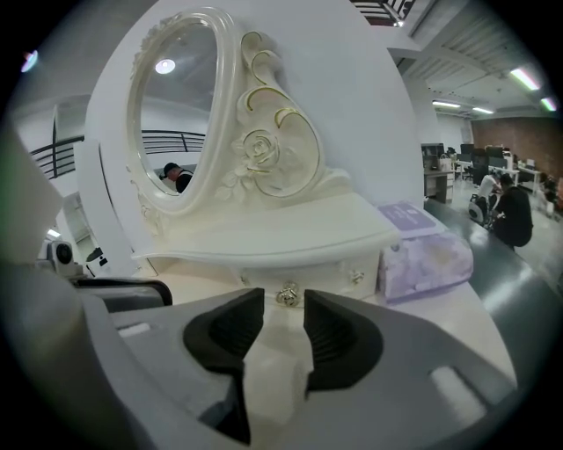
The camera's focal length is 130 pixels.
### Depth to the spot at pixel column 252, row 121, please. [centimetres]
It's roughly 18 centimetres from the lens.

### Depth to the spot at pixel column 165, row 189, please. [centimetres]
It's roughly 33 centimetres from the lens.

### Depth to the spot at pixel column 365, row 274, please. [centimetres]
It's roughly 11 centimetres from the lens.

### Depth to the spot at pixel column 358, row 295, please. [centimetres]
It's roughly 12 centimetres from the lens.

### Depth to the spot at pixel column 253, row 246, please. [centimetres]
It's roughly 12 centimetres from the lens.

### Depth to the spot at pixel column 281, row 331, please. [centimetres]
It's roughly 13 centimetres from the lens.

